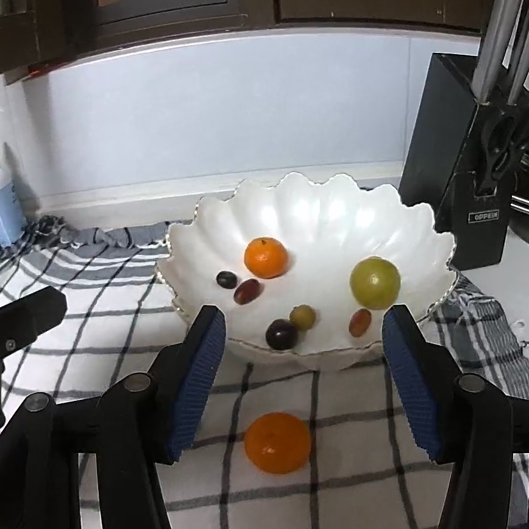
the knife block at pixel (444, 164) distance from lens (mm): 360
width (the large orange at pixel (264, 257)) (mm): 47
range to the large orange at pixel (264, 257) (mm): 372
